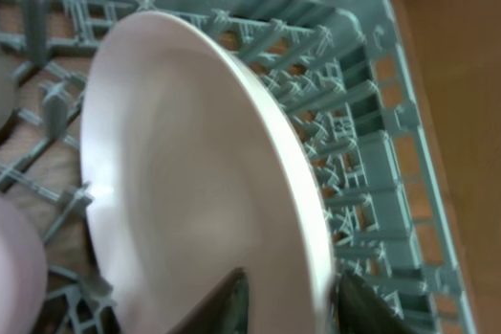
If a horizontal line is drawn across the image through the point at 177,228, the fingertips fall below it.
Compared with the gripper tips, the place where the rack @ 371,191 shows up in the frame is higher.
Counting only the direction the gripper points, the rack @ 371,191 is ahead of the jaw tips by 26.7 centimeters.
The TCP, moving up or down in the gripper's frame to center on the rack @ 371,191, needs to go 11.1 centimeters down.
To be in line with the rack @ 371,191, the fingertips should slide 9.7 centimeters right.
